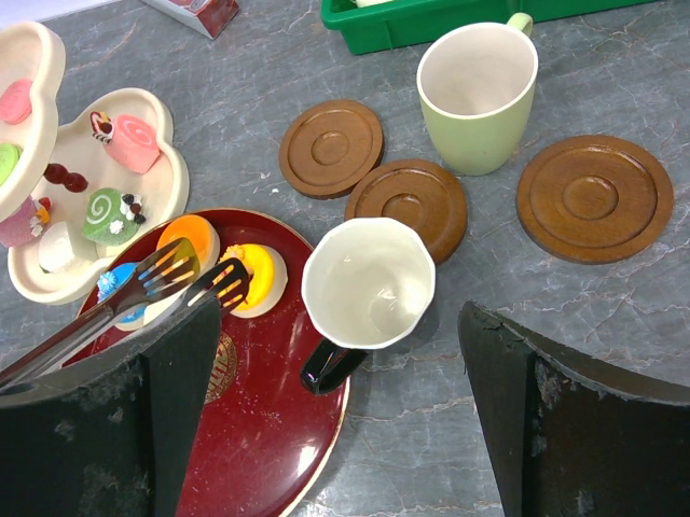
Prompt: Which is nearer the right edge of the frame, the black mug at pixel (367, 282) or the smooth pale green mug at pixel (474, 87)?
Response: the smooth pale green mug

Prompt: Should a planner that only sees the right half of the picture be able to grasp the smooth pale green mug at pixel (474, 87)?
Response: yes

